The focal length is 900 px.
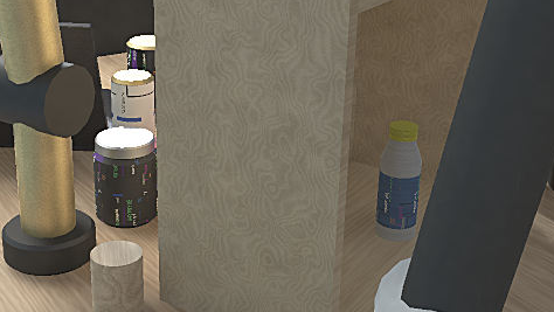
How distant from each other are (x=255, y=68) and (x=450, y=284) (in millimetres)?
245

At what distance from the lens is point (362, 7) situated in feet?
2.269

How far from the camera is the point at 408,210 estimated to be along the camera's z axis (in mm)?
980

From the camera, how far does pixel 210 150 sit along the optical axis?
0.795 m

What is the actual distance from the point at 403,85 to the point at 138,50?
39.3 centimetres

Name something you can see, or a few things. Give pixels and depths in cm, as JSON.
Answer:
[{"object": "jar", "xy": [125, 177], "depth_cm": 99.8}, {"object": "bottle", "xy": [399, 184], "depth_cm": 96.5}, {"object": "cylinder", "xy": [117, 279], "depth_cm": 84.4}]

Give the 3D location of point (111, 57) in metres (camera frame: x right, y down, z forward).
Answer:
(-0.300, -0.178, 1.625)

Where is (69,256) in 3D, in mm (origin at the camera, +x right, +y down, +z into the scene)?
(-213, 103, 927)

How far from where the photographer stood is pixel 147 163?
100.5 centimetres

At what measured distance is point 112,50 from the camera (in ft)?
5.380

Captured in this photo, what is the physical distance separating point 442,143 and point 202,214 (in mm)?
399

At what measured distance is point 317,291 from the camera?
0.779m

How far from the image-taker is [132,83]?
1.093m

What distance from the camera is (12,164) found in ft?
3.880

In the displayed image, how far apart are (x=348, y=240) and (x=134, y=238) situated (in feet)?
0.779
